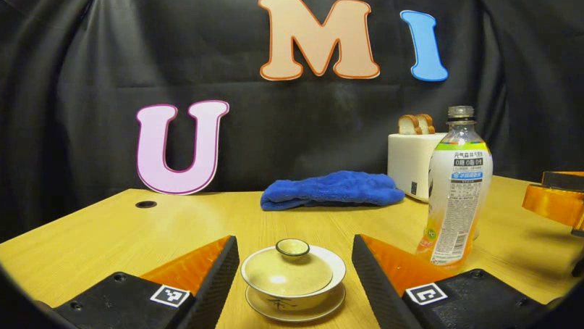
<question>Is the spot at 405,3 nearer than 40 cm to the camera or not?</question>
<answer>no</answer>
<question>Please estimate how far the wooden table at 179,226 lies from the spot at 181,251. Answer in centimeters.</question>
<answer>10.4 cm</answer>
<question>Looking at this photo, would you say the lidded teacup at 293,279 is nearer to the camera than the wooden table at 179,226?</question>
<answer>yes</answer>
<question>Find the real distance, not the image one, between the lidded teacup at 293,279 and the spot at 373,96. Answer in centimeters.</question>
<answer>63.1 cm</answer>
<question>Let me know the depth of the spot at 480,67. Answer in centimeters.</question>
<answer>59.9 cm</answer>
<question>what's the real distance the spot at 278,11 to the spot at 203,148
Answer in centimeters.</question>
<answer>53.2 cm</answer>
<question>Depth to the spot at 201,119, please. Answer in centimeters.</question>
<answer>61.2 cm</answer>
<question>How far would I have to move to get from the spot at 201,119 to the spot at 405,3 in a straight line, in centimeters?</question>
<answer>84.2 cm</answer>
